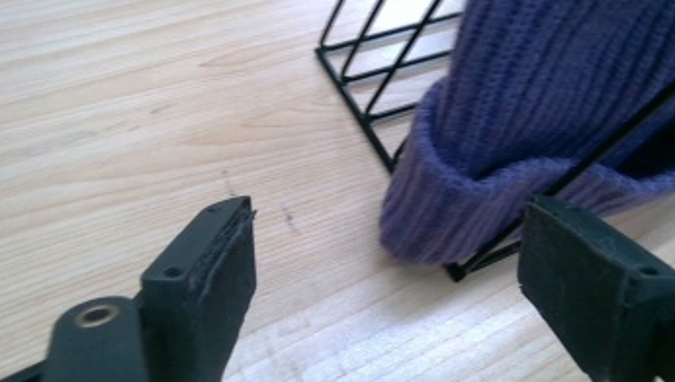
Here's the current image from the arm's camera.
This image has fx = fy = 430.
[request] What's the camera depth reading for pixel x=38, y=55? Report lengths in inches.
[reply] 10.0in.
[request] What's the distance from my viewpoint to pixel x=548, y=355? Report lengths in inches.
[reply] 6.5in.
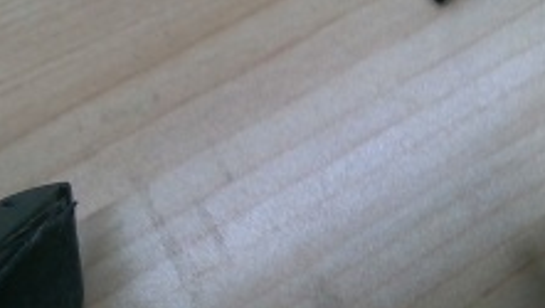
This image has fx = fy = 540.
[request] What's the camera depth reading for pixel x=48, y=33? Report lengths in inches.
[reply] 4.7in.
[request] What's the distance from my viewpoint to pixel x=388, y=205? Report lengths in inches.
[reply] 4.2in.
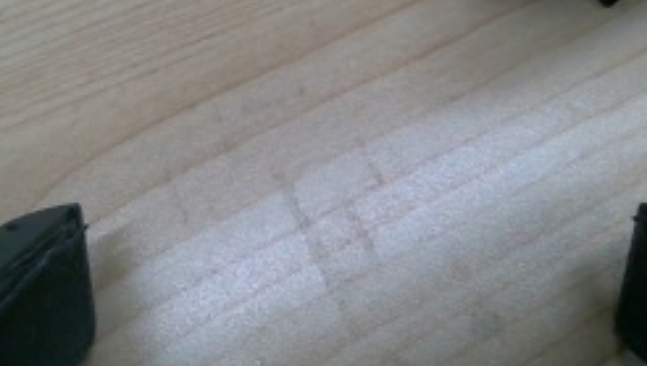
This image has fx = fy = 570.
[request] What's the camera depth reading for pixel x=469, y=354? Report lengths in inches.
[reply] 3.9in.
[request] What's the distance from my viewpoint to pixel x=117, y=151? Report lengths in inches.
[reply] 4.3in.
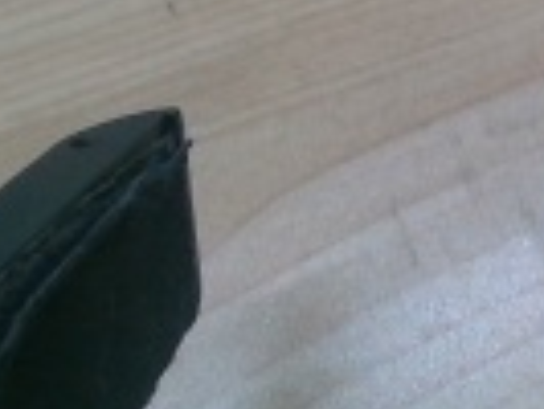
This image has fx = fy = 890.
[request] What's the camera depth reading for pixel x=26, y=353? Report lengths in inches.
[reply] 2.8in.
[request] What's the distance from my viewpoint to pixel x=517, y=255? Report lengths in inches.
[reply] 5.3in.
